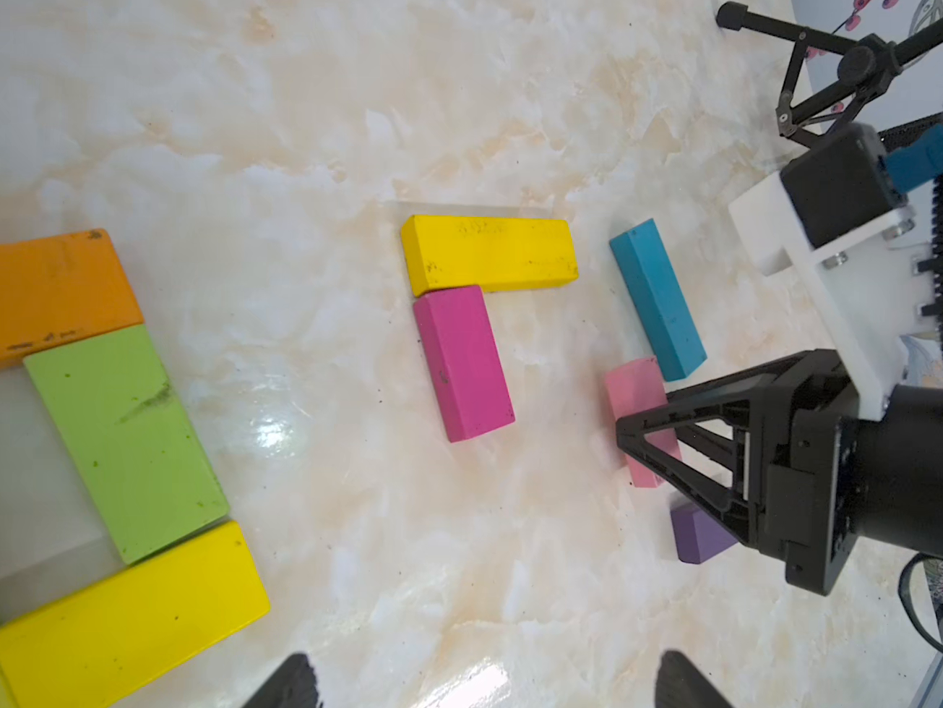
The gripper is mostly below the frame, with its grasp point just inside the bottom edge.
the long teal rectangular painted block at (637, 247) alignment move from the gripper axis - Right by 9 cm, up by 4 cm
